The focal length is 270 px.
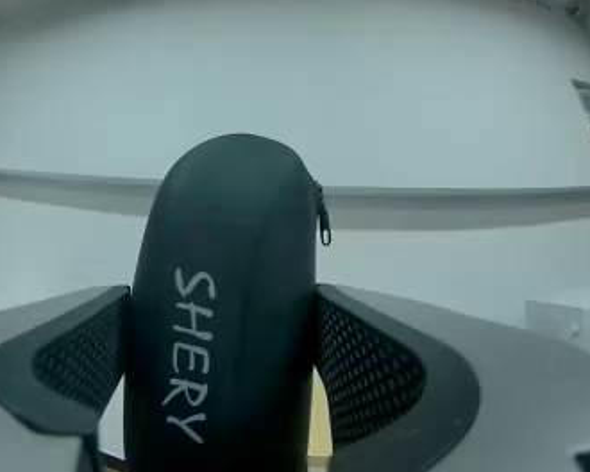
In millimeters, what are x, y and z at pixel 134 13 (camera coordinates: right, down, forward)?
(-1037, -1480, 1185)

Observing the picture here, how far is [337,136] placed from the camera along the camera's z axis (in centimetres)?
123.4

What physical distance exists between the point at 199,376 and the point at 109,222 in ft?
4.784

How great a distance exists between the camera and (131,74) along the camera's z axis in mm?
1150

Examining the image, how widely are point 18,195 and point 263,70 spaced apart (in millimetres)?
1778

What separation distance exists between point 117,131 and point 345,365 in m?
1.488

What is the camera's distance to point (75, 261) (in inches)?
47.09

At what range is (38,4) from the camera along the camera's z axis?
1.069 meters

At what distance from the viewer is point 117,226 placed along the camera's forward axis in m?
1.221

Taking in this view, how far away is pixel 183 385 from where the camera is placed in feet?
0.309

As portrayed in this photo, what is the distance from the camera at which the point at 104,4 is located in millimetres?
1172

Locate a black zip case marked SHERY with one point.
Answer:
[222,342]

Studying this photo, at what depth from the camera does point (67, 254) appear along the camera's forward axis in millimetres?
1195

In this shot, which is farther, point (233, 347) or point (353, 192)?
point (353, 192)

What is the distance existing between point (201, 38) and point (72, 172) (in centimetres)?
108.3

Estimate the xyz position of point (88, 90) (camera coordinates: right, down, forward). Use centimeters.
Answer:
(-120.9, -81.4, 112.1)

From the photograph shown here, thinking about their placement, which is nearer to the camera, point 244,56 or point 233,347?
point 233,347
